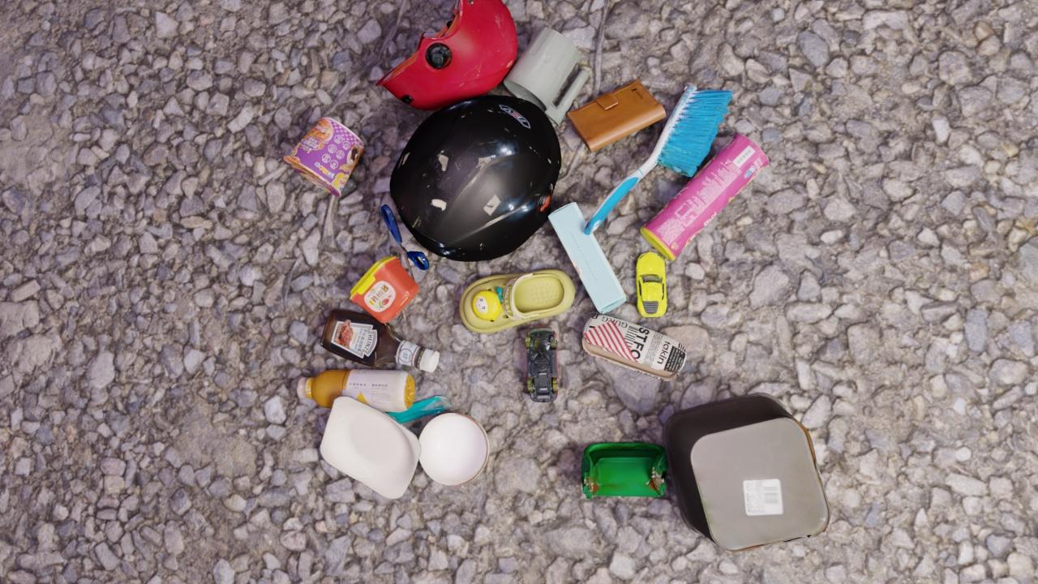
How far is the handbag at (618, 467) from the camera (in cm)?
111.5
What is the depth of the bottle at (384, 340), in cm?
123.2
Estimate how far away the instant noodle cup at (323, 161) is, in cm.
124.6
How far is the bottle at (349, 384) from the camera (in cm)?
121.9
